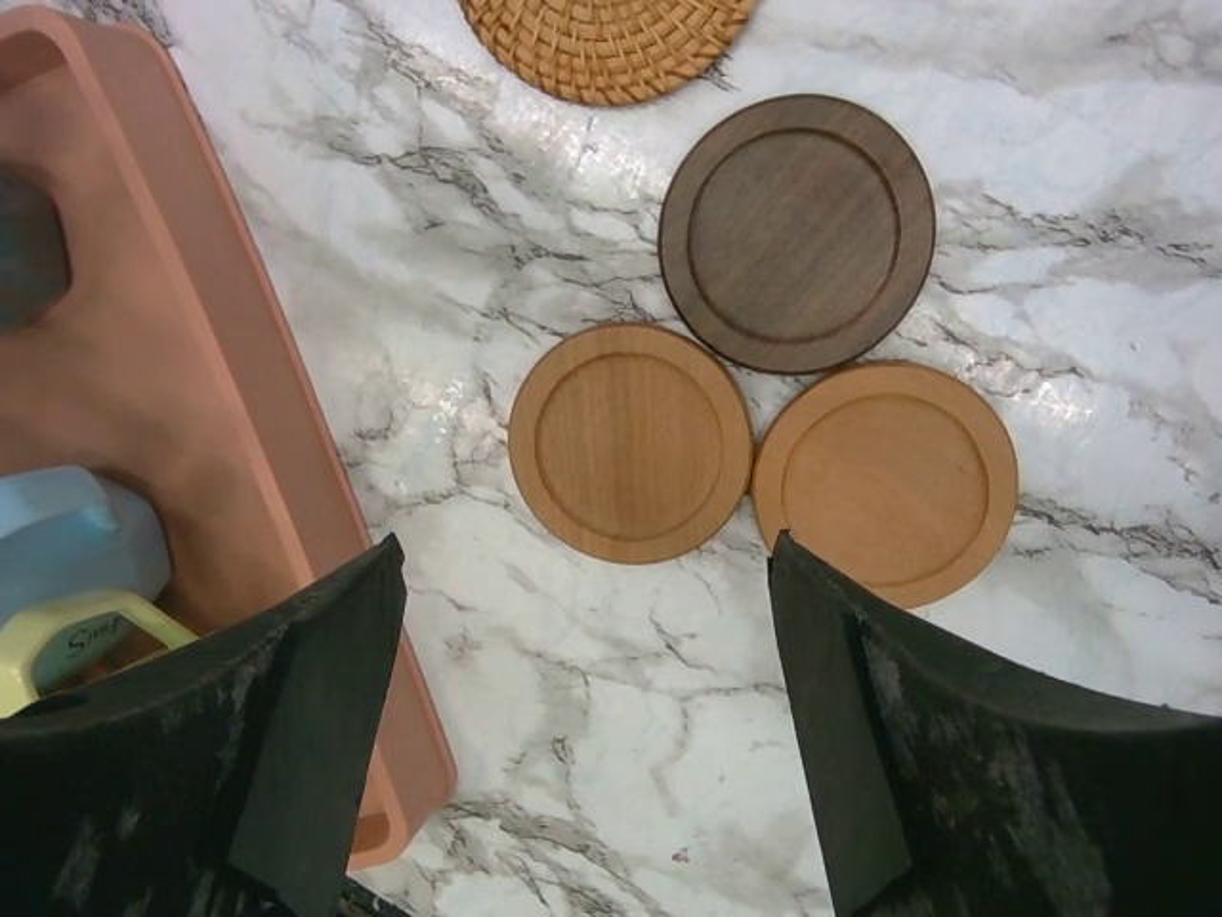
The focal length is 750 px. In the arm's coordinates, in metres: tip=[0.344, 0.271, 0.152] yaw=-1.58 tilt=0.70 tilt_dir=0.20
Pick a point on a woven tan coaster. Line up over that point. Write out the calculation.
Woven tan coaster: pixel (596, 52)
Going straight down, the gripper lands at: (660, 450)
Gap right in the image ~ -0.020 m
Gap up in the image ~ 0.134 m
Image right, in the arm's axes = (cos(yaw), sin(yaw)) = (cos(-1.58), sin(-1.58)) = (-0.009, -1.000)
Image up, in the arm's axes = (-sin(yaw), cos(yaw)) = (1.000, -0.009)
Move = gap right * image right + gap up * image up = -0.020 * (-0.009, -1.000) + 0.134 * (1.000, -0.009) = (0.134, 0.019) m
Goal = tip + move = (0.344, 0.271) + (0.134, 0.019) = (0.478, 0.290) m
Distance to move = sqrt(0.134**2 + 0.019**2) = 0.135 m
Lined up to begin with (within 0.02 m)? 0.135 >= 0.02, so no
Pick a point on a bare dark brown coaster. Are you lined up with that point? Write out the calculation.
Bare dark brown coaster: pixel (795, 234)
Going straight down, the gripper lands at: (660, 450)
Gap right in the image ~ 0.045 m
Gap up in the image ~ 0.074 m
Image right, in the arm's axes = (cos(yaw), sin(yaw)) = (cos(-1.58), sin(-1.58)) = (-0.009, -1.000)
Image up, in the arm's axes = (-sin(yaw), cos(yaw)) = (1.000, -0.009)
Move = gap right * image right + gap up * image up = 0.045 * (-0.009, -1.000) + 0.074 * (1.000, -0.009) = (0.074, -0.046) m
Goal = tip + move = (0.344, 0.271) + (0.074, -0.046) = (0.418, 0.225) m
Distance to move = sqrt(0.074**2 + (-0.046)**2) = 0.087 m
Lined up (within 0.02 m)? 0.087 >= 0.02, so no
